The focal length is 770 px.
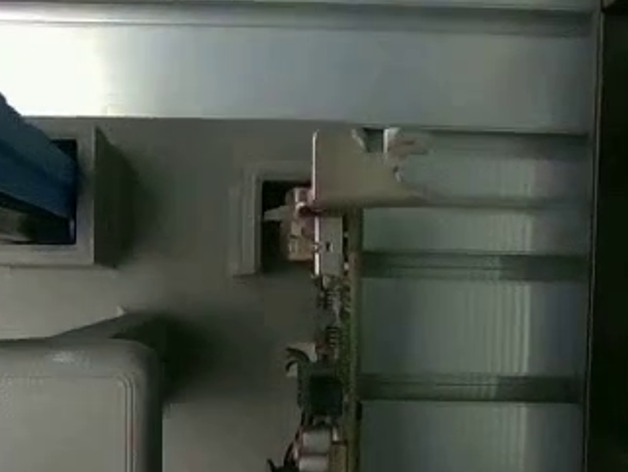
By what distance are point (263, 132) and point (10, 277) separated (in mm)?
93

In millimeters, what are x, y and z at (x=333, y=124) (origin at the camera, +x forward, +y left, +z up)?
(252, -6, 35)

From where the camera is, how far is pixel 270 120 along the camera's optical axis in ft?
0.815

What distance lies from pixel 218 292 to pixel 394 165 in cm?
12.8

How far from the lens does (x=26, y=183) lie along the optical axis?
0.521 ft

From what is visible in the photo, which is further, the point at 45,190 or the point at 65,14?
the point at 65,14

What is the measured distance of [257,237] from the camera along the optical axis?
0.206 metres

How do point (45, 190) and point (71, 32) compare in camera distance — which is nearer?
point (45, 190)

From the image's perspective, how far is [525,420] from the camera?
257mm

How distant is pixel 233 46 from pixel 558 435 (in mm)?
166

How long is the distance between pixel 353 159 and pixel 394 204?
0.035ft

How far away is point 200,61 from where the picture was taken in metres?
0.252

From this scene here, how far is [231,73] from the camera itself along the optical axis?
0.829 ft

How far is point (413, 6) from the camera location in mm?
260

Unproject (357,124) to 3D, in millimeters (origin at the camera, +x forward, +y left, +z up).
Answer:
(256, -13, 36)

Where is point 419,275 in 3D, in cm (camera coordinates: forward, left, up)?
(25.6, -3.4, -1.3)

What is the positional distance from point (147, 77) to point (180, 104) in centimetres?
1.4

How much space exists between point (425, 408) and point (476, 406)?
0.017m

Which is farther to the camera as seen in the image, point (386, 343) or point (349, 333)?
point (386, 343)

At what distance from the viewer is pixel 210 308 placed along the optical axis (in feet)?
0.800

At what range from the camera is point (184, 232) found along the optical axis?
0.244 m
